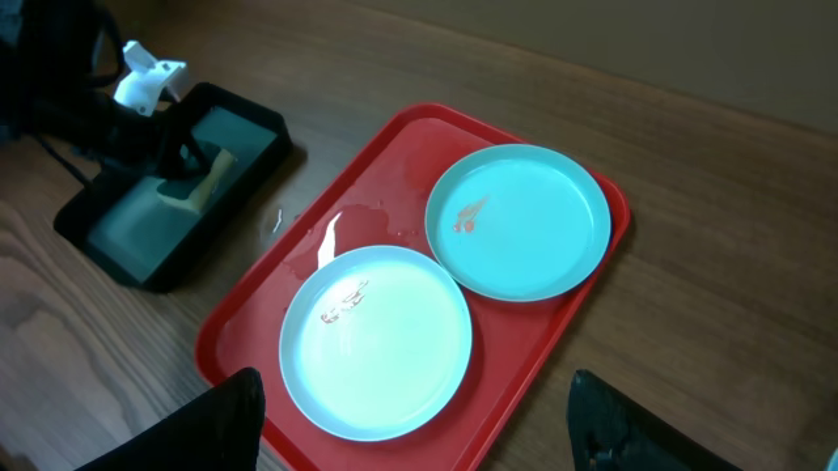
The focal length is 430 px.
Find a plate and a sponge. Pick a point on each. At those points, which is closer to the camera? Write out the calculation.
Plate: at (516, 211), depth ~ 45.5 cm
Sponge: at (185, 194), depth ~ 50.6 cm
Comparison: 45.5 < 50.6
Answer: plate
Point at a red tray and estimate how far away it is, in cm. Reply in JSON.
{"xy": [380, 191], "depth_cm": 49.8}
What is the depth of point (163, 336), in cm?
45.8
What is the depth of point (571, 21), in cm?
50.4
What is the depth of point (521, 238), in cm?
43.9
